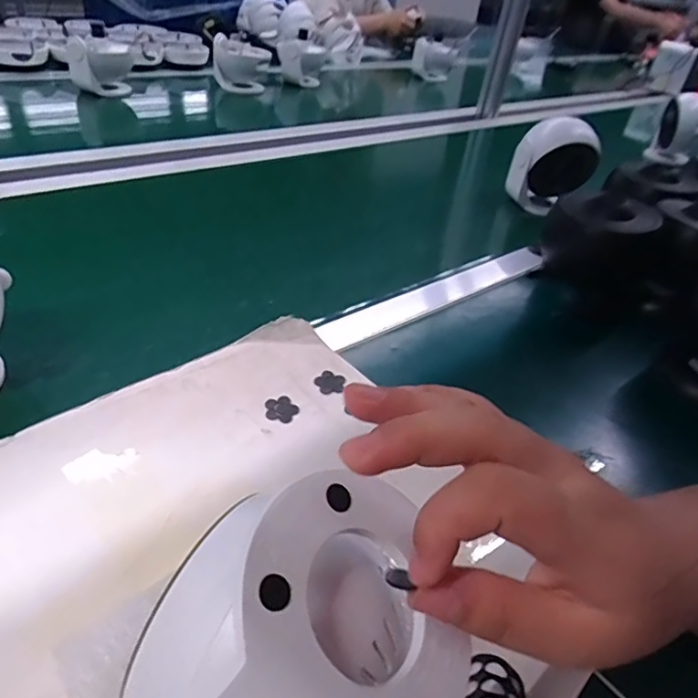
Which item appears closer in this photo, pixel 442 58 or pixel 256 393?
pixel 256 393

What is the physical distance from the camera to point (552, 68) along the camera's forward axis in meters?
2.250

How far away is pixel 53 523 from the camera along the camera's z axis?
0.320 m

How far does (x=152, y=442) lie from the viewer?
1.244 ft

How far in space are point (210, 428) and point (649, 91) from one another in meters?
1.715

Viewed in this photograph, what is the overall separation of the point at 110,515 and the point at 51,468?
5.7cm

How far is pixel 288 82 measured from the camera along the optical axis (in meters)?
1.322

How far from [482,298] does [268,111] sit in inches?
39.08

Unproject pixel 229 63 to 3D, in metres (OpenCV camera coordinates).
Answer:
(-0.263, -0.630, 1.190)

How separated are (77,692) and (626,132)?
7.740 feet

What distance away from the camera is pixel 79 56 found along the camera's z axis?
992mm

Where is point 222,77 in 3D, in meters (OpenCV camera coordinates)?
(-0.285, -0.613, 1.215)

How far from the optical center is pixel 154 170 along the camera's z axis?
79.0 cm

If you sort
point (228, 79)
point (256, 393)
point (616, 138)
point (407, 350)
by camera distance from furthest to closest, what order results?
point (616, 138), point (228, 79), point (407, 350), point (256, 393)

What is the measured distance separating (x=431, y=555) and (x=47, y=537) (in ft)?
0.851

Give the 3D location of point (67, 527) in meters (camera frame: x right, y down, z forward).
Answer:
(-0.167, 0.106, 0.319)

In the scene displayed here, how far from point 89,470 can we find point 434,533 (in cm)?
28.0

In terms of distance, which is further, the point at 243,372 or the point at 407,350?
the point at 407,350

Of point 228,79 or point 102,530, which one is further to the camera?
point 228,79

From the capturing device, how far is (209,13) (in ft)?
5.340

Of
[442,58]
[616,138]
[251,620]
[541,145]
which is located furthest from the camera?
[616,138]

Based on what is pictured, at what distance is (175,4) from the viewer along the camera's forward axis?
1.580m

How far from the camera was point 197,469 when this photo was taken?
0.369m
